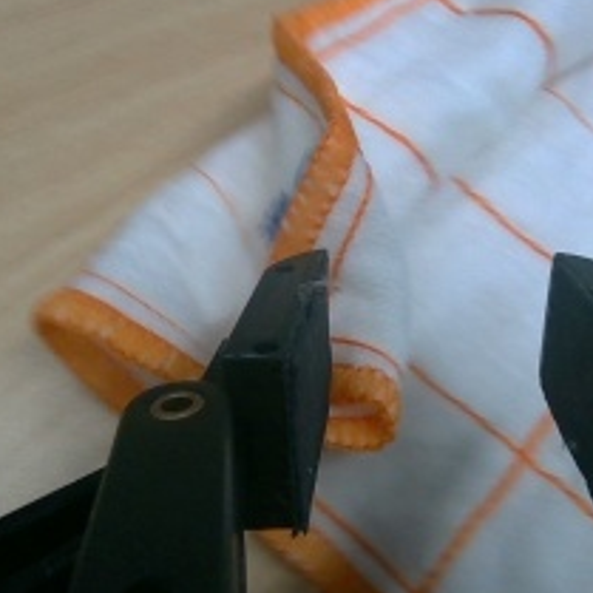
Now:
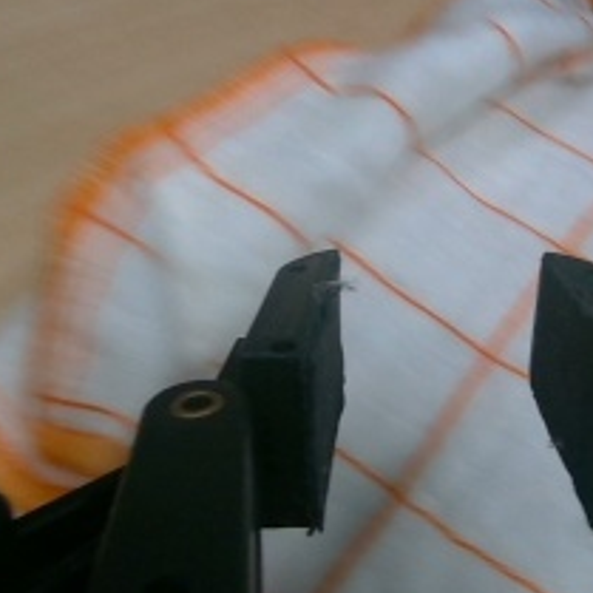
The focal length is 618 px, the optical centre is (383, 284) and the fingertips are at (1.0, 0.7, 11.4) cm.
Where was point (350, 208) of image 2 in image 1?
[481, 143]
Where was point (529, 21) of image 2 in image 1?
out of view
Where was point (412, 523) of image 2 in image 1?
[541, 489]
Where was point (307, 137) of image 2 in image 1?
[441, 60]
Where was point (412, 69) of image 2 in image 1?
out of view
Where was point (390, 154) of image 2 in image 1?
[529, 85]
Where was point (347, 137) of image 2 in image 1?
[485, 62]
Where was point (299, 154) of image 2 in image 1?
[434, 78]
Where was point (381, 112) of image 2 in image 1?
[523, 36]
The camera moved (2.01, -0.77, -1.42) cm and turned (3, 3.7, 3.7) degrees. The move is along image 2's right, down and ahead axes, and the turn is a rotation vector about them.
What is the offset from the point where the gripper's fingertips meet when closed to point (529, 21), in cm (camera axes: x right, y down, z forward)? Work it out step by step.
Same point in image 1: out of view, so can't triangulate
Depth by eye ≈ 21.4 cm
Right of the camera = (x - centre x) * depth / focal length = (529 - 383) * 21.4 / 618 = 5.1 cm
Down from the camera = (y - centre y) * depth / focal length = (21 - 284) * 21.4 / 618 = -9.1 cm
From the fingertips = (right, down, depth) - fingertips = (5.1, -9.1, 21.4) - (1.0, 0.7, 11.4) = (4.1, -9.8, 10.0) cm
Is that point where the fingertips would close? no
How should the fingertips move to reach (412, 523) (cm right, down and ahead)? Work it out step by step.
Same point in image 1: (541, 489)
Lens distortion: small
Corrected for the turn = (541, 489) rotated by (-3, -3.7, -3.7) degrees = (516, 513)
Parallax in x = 516 - 412 = 104 px
Pixels from centre = 516 - 383 = 133 px
Depth = (focal length * move right - pixels from centre * move ahead) / parallax = (618 * 2.01 - 133 * (-1.42)) / 104 = (1242.18 - (-188.86)) / 104 = 1431.04 / 104 = 13.8 cm
Right of the camera = (x - centre x) * depth / focal length = (412 - 383) * 13.8 / 618 = 0.6 cm
Down from the camera = (y - centre y) * depth / focal length = (523 - 284) * 13.8 / 618 = 5.3 cm
From the fingertips = (right, down, depth) - fingertips = (0.6, 5.3, 13.8) - (1.0, 0.7, 11.4) = (-0.4, 4.6, 2.4) cm
Is that point where the fingertips would close? no
